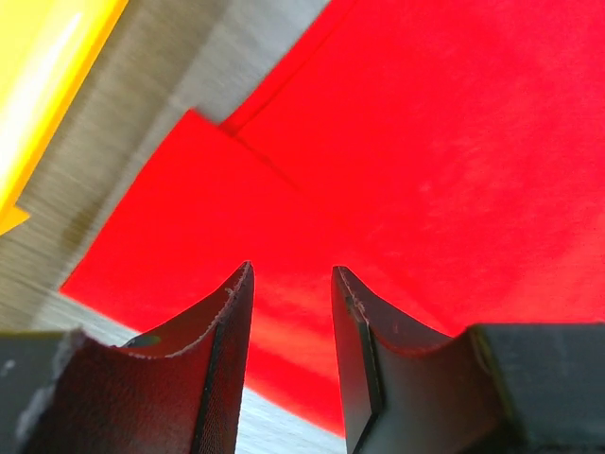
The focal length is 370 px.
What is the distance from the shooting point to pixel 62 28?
0.137 m

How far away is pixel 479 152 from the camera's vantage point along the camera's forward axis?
195 mm

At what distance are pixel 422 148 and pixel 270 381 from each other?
0.162 metres

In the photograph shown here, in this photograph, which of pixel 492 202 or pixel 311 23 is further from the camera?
pixel 492 202

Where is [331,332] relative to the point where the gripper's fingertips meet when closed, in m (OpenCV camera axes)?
(0.020, 0.043, 0.072)

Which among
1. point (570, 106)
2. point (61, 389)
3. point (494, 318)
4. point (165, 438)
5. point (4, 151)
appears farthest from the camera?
point (494, 318)

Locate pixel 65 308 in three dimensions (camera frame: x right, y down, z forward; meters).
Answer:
(-0.122, 0.041, 0.188)

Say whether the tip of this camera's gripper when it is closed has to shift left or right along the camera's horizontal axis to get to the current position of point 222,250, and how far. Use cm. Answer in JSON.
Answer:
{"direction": "left", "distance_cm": 3.8}

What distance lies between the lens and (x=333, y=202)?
0.192 meters

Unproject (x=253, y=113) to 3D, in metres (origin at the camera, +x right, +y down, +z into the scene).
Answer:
(-0.023, -0.052, 0.169)

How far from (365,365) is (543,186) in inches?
7.40

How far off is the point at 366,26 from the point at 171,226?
0.129 metres

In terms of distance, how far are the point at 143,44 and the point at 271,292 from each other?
13.2 cm

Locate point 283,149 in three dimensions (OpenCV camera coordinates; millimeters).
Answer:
(-10, -38, 177)

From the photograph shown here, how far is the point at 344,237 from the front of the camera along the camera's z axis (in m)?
0.200

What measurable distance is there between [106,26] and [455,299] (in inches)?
8.92

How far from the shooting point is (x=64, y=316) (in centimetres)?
19.0

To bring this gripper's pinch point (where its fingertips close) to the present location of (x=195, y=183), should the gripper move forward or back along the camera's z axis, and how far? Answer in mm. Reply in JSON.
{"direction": "forward", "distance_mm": 27}

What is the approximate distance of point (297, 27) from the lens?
160 mm

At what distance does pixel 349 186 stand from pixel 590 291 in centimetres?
18.8

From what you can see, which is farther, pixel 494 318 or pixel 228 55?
pixel 494 318

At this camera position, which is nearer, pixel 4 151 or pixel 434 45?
pixel 4 151

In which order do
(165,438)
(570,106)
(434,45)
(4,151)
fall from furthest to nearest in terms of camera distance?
1. (570,106)
2. (434,45)
3. (4,151)
4. (165,438)

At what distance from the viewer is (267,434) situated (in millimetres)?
245

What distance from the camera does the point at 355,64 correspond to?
6.66 inches

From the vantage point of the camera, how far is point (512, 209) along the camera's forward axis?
212 millimetres

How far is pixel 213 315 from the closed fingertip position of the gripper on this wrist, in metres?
0.059
